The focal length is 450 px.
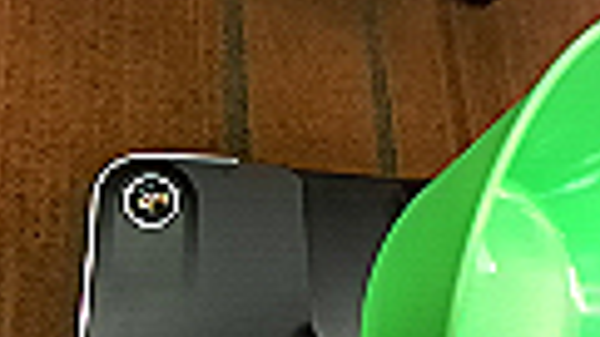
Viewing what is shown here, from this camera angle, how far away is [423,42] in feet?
3.564

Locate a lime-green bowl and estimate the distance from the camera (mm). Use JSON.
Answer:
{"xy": [562, 225], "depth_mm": 183}

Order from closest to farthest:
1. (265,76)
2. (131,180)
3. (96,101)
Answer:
1. (131,180)
2. (96,101)
3. (265,76)

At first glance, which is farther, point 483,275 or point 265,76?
point 265,76

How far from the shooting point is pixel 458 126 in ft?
3.523

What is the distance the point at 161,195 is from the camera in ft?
1.503

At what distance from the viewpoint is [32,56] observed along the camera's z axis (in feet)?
2.383

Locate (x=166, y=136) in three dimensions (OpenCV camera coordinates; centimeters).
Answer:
(-22.8, -5.5, 77.5)

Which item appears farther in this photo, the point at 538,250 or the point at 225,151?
the point at 225,151

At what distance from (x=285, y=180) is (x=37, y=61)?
489 mm

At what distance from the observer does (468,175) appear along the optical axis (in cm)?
12.7

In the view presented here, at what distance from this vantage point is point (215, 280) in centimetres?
46.1

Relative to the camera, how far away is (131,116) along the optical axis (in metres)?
0.761

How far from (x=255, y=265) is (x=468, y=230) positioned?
0.390 m

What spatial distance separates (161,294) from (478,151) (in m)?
0.382

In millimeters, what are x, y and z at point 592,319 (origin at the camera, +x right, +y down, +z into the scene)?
(113, 58, 170)

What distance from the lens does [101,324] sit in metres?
0.419

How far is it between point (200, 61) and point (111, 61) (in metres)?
0.151

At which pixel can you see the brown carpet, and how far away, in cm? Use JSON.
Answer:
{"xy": [42, 76], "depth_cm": 72.4}
